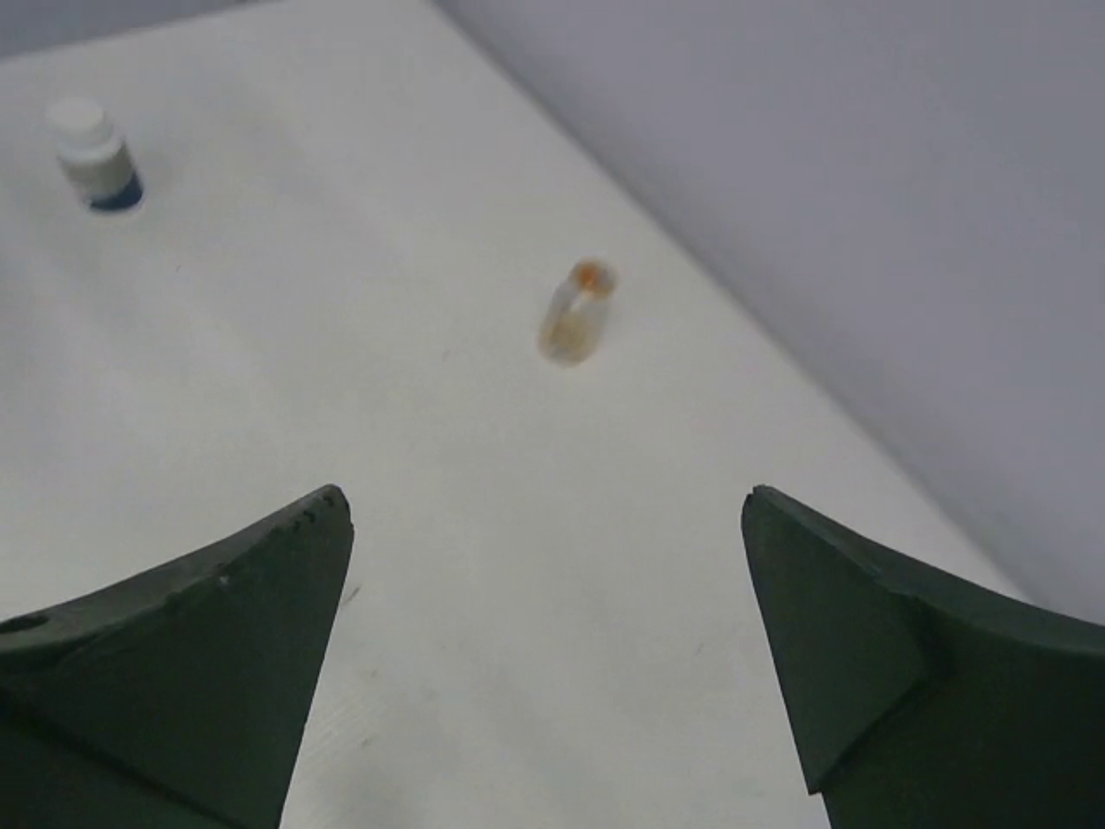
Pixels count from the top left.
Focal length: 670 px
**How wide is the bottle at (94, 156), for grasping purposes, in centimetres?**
Just about 4.8cm.

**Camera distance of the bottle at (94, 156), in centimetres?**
52.2cm from the camera.

